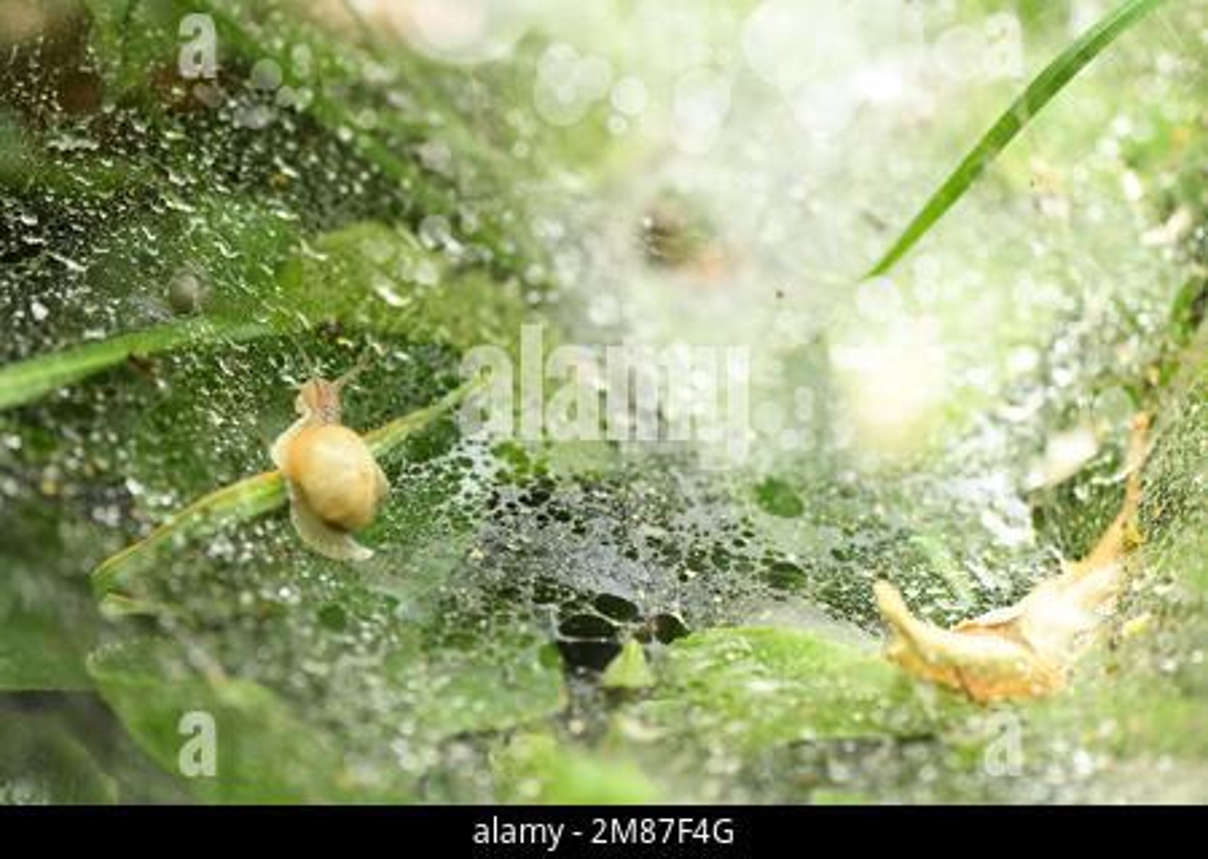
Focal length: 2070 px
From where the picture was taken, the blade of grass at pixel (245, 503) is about 19.7 cm away.
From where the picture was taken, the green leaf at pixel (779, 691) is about 19.0 cm away.
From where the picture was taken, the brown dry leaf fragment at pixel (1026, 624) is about 20.0 cm away.
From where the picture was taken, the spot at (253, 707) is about 17.6 cm away.
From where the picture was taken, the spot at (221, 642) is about 18.1 cm away.
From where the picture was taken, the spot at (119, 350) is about 20.1 cm away.
